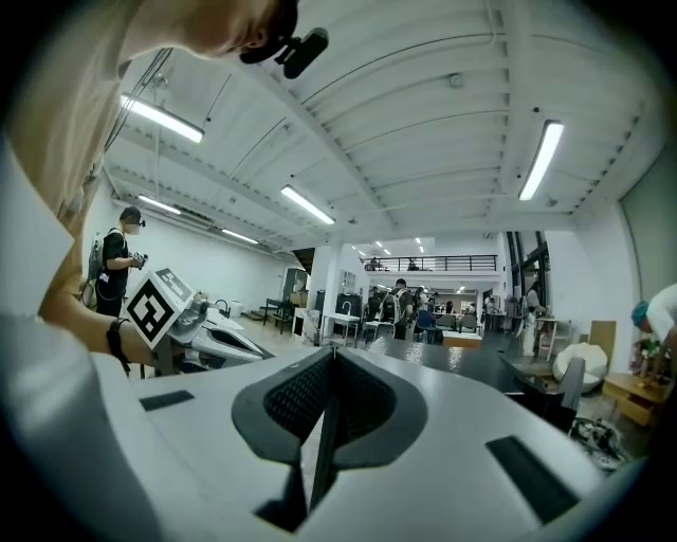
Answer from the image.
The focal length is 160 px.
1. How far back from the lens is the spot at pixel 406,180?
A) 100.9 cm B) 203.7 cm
B
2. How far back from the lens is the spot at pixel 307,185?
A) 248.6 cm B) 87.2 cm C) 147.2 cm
A
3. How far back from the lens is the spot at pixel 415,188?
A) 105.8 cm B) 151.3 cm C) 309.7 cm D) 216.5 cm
D
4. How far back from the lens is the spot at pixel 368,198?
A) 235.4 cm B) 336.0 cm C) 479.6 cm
A
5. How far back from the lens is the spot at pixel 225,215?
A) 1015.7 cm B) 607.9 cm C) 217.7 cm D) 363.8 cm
D
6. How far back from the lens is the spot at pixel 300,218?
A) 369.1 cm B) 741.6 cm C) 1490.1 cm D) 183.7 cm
A
